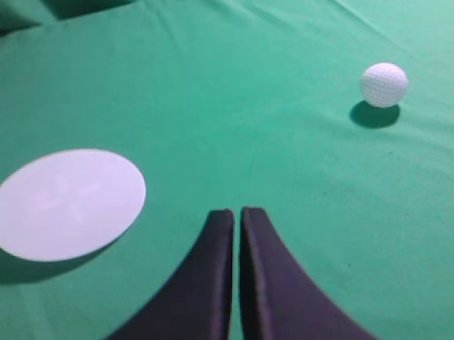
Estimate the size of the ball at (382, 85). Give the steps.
Physical size ≈ 3.9 cm
Opposite edges: (361, 85), (407, 85)
Size in pixels = 407 - 361 = 46 px
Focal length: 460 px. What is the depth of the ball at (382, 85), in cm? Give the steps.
Distance from the camera = focal length × physical size / size in pixels = 460 × 3.9 / 46 = 39.0 cm
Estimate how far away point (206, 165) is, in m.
0.395
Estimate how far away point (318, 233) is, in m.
0.322
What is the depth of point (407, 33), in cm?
53.3
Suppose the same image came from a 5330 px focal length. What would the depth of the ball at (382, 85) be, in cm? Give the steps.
Distance from the camera = focal length × physical size / size in pixels = 5330 × 3.9 / 46 = 451.9 cm
